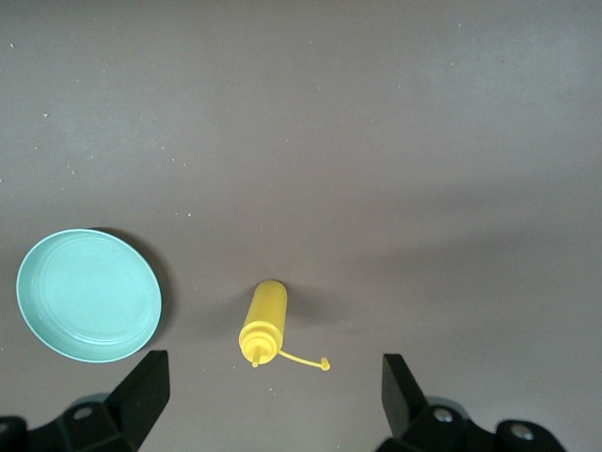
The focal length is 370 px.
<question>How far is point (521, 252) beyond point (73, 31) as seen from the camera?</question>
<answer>approximately 0.069 metres</answer>
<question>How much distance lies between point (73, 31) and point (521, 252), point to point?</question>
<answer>approximately 0.666 metres</answer>
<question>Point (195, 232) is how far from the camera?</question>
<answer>approximately 0.507 metres</answer>
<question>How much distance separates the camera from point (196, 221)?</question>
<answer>approximately 0.504 metres</answer>
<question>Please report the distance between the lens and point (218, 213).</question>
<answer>approximately 0.502 metres</answer>
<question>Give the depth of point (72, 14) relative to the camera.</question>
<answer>approximately 0.446 metres</answer>
